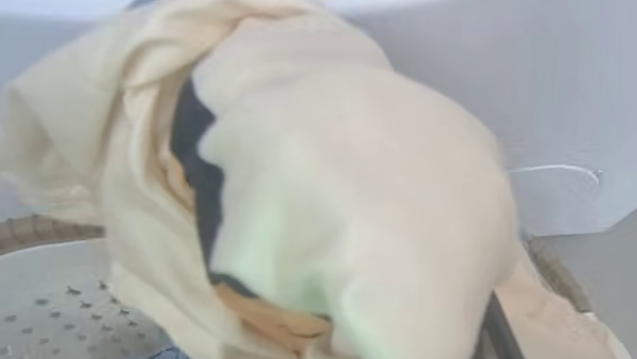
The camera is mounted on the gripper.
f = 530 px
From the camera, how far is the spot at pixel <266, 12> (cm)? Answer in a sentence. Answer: The spot at pixel <266, 12> lies at roughly 12.6 cm from the camera.
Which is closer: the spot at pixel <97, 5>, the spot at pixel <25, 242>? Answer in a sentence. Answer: Comparing how far the spot at pixel <97, 5> and the spot at pixel <25, 242> are from the camera, the nearer is the spot at pixel <97, 5>.
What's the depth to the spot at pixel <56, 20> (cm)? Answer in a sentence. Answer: From where the picture was taken, the spot at pixel <56, 20> is about 17.9 cm away.
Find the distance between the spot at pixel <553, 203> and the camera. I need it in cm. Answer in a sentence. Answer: The spot at pixel <553, 203> appears at a camera distance of 32.0 cm.
